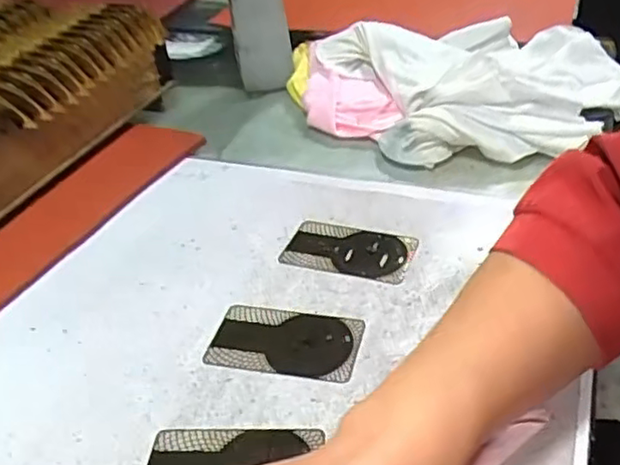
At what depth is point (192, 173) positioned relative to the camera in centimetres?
54.7

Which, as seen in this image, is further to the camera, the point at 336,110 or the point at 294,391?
the point at 336,110

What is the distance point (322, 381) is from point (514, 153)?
10.48 inches

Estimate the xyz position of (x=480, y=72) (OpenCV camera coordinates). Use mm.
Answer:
(134, -126, 507)

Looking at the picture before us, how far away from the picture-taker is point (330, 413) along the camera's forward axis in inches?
13.22

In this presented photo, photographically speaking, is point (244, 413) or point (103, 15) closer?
point (244, 413)

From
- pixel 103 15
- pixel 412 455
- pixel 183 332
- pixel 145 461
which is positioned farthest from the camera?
pixel 103 15

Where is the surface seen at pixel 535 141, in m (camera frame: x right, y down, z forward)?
(0.180, -0.073, 0.512)

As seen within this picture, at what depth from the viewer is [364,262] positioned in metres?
0.429

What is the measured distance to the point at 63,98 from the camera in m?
0.526

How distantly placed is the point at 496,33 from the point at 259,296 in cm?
38.1

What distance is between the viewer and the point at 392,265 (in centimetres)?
42.6

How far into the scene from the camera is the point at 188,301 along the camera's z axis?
41.9 cm

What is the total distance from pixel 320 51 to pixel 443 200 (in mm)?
243

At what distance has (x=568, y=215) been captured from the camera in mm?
292

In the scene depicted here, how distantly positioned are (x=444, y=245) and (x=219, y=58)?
1.533 ft

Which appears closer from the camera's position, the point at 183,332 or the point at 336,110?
the point at 183,332

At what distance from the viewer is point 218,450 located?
327 millimetres

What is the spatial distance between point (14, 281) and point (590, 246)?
41.7 centimetres

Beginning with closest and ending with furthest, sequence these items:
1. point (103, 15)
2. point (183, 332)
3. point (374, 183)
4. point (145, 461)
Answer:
1. point (145, 461)
2. point (183, 332)
3. point (374, 183)
4. point (103, 15)

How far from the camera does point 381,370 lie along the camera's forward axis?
355 millimetres

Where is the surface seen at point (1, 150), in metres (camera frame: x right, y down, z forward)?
(-0.230, -0.061, 0.496)

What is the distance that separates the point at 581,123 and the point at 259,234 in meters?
0.274
